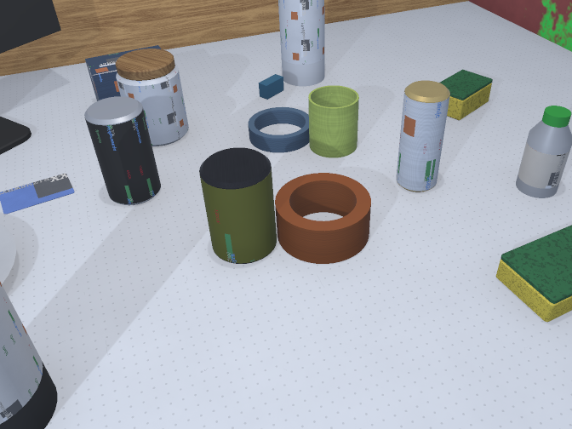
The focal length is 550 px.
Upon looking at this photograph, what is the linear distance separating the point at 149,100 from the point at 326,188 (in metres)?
0.290

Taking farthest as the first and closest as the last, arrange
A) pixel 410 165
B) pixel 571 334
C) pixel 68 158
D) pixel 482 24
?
pixel 482 24 → pixel 68 158 → pixel 410 165 → pixel 571 334

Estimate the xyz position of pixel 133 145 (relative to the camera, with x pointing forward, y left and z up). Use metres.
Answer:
(0.654, 0.179, 0.082)

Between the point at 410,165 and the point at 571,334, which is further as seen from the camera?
the point at 410,165

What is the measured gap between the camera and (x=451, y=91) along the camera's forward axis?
0.829m

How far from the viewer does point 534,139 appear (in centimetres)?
64.3

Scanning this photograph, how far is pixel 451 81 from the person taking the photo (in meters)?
0.857

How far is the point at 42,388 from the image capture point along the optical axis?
460 millimetres

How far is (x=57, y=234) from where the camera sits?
666 mm

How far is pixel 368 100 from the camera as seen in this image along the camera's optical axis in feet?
2.969

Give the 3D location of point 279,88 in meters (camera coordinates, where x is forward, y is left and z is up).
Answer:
(0.932, 0.011, 0.214)

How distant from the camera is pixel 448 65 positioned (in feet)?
3.279

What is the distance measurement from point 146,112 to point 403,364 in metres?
0.497

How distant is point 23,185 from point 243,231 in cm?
35.5

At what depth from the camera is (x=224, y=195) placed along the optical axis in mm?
547

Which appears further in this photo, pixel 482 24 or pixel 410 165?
pixel 482 24

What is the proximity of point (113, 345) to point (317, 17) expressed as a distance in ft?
2.007
